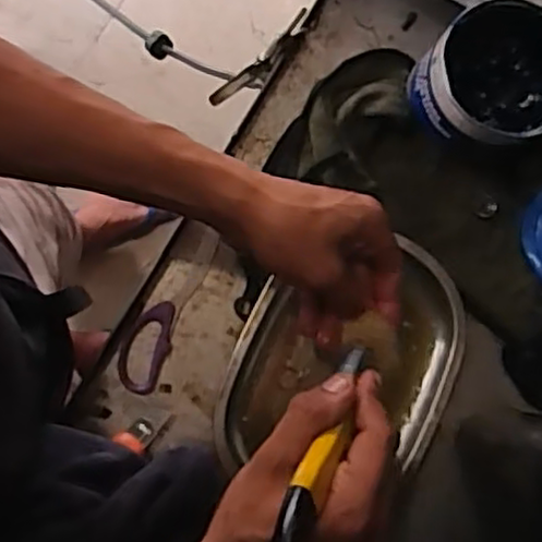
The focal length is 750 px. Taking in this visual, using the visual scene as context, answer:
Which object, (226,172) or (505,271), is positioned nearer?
(226,172)

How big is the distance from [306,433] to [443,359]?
20.5 centimetres

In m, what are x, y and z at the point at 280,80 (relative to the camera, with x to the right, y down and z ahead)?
(0.008, -0.159, 0.612)

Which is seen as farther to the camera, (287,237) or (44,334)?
(44,334)

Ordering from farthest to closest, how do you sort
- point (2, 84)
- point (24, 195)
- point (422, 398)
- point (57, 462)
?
point (24, 195)
point (422, 398)
point (57, 462)
point (2, 84)

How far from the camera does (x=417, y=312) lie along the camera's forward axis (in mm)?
593

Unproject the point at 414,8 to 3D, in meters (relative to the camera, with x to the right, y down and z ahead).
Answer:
(0.121, -0.221, 0.618)

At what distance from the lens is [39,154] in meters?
0.435

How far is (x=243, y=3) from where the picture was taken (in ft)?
4.894

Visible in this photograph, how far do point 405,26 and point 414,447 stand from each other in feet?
1.111

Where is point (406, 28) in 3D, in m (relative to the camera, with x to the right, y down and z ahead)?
(0.114, -0.204, 0.619)

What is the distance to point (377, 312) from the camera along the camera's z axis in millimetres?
499

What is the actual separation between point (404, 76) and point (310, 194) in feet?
0.669

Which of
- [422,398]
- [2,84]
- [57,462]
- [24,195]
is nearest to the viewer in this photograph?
[2,84]

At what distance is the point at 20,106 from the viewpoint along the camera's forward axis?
418mm

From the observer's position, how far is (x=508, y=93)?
1.894ft

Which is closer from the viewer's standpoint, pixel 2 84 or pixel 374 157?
pixel 2 84

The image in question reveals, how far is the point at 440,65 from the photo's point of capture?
20.65 inches

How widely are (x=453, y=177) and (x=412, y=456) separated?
0.220m

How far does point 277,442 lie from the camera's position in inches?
16.42

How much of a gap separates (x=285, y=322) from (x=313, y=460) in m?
0.200

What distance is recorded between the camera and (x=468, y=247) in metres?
0.598

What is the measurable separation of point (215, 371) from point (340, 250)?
178 millimetres
